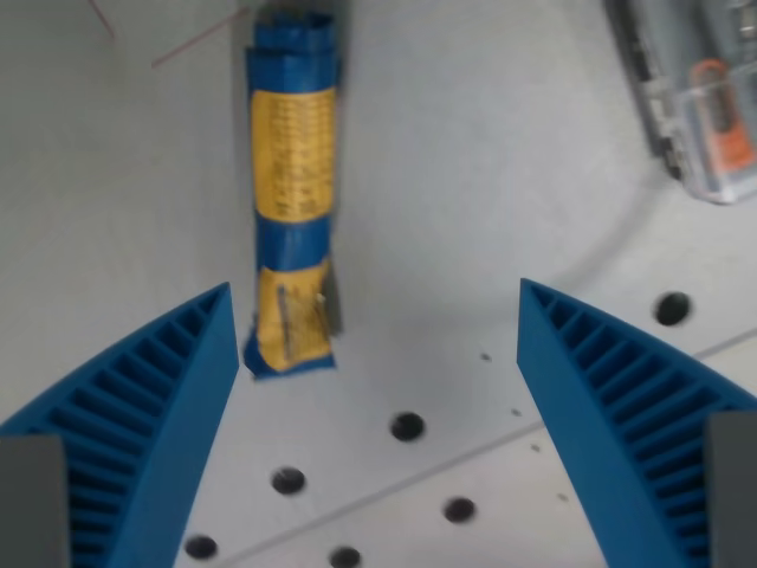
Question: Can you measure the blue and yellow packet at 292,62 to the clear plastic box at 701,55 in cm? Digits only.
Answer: 15.7

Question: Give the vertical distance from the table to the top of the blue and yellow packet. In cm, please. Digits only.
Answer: 3.5

